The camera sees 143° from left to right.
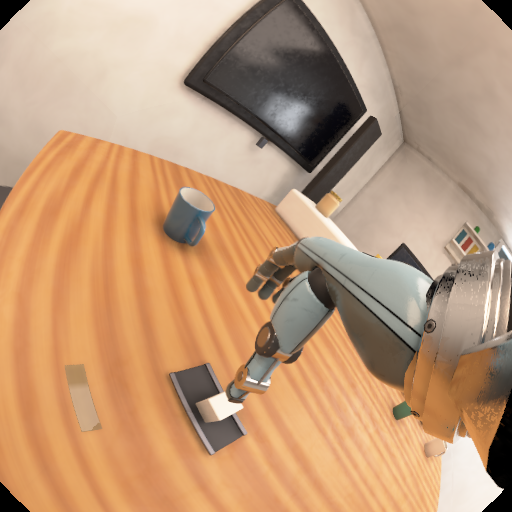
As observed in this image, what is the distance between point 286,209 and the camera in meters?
1.058

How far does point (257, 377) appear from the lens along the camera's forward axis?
0.116 metres

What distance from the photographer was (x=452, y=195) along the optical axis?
182.4 centimetres

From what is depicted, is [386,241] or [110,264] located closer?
[110,264]

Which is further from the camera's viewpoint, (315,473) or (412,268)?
(315,473)

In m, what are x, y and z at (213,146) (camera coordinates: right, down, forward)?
(-0.301, -0.774, 1.292)

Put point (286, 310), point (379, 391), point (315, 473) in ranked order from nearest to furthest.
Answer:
point (286, 310), point (315, 473), point (379, 391)

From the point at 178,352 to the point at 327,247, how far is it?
9.71 inches

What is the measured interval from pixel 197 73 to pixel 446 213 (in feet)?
10.329

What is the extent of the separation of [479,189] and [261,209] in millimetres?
2754

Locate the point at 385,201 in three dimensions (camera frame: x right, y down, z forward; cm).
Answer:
(189.1, -79.6, 251.9)

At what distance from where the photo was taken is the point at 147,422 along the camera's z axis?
0.504 ft

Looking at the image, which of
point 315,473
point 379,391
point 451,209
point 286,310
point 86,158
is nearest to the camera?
point 286,310

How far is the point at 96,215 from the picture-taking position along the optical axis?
0.996 ft

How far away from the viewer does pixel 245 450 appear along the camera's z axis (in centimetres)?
18.8

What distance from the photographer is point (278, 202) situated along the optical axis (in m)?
2.136

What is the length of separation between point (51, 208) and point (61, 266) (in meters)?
0.137

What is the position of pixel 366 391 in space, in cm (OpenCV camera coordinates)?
(32.2, 39.4, 44.7)

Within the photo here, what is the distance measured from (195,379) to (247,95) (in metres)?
1.392

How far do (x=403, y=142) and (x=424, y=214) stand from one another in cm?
120.7

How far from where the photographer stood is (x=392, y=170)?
7.985 feet

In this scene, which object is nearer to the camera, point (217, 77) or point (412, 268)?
point (412, 268)

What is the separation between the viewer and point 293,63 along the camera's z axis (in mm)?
901
